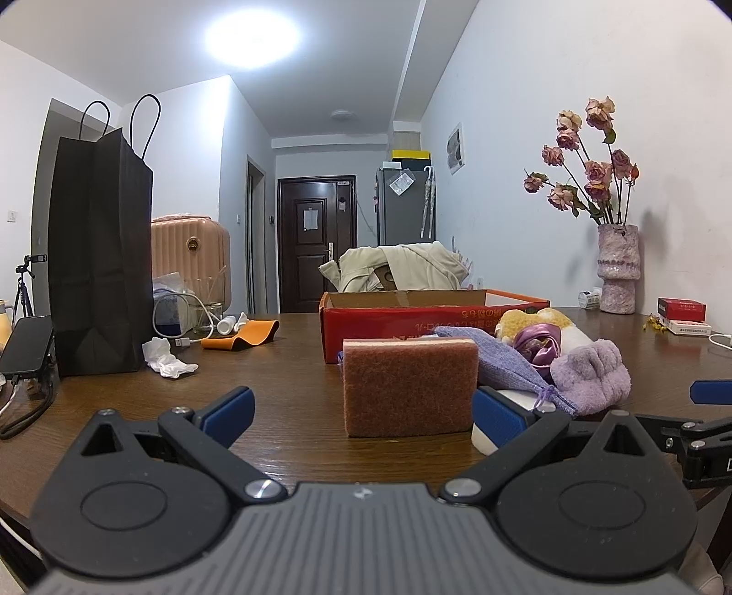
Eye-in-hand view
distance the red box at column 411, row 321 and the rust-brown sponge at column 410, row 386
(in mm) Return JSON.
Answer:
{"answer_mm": 201}
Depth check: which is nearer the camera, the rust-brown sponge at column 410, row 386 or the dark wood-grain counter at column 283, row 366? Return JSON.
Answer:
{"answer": "rust-brown sponge"}
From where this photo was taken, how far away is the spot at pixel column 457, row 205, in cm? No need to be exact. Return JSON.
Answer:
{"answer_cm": 250}
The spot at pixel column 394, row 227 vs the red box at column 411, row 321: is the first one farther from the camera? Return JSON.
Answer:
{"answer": true}
